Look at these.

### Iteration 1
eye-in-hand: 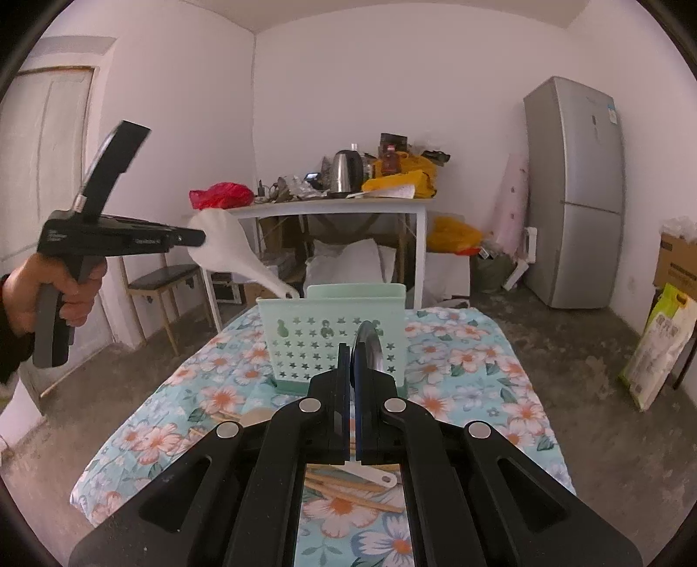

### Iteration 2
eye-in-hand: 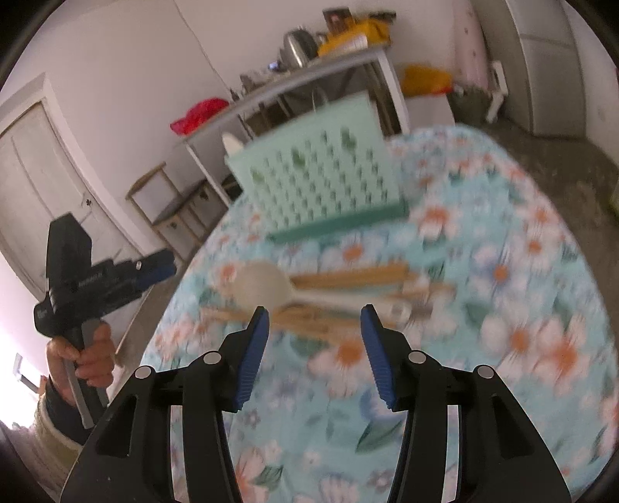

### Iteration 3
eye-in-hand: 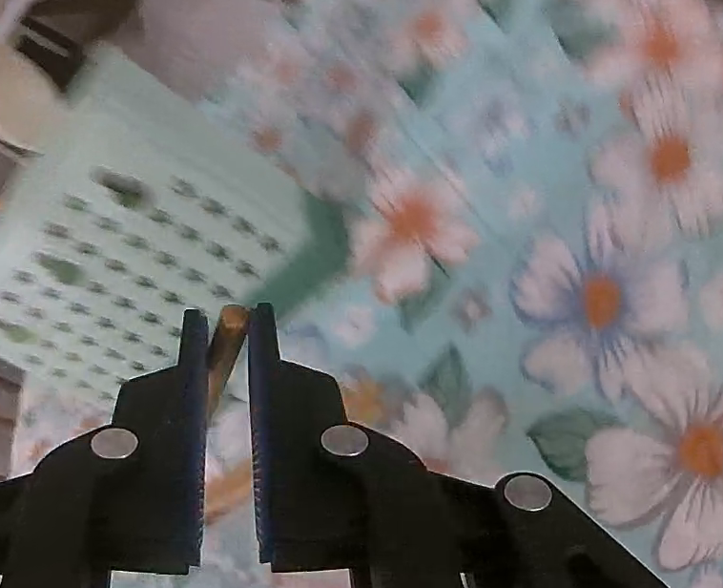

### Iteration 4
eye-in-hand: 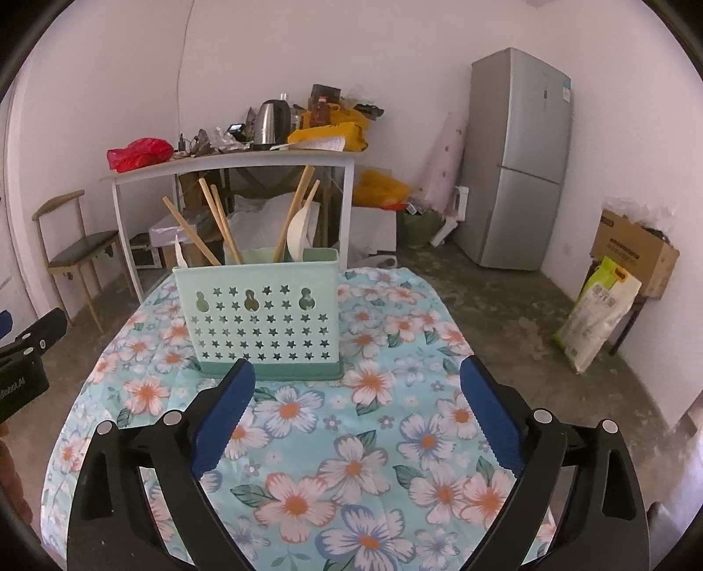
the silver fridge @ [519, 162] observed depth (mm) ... 1371
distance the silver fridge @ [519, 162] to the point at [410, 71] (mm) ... 1084
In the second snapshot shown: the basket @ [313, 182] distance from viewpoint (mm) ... 255
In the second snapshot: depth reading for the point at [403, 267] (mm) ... 199
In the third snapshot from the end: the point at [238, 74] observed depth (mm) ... 1763
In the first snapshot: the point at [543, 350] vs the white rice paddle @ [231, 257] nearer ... white rice paddle @ [231, 257]
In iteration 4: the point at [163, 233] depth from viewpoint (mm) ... 1021
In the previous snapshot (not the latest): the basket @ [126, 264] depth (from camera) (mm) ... 252
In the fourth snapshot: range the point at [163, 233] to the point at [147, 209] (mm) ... 939
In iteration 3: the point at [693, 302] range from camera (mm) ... 166
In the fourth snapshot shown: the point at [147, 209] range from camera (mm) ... 1541
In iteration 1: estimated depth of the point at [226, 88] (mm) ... 1706
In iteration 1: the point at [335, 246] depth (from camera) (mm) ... 1631
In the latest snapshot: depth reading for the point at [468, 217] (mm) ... 1876
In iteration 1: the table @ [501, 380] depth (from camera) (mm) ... 343
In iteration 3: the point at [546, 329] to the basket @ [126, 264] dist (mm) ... 181
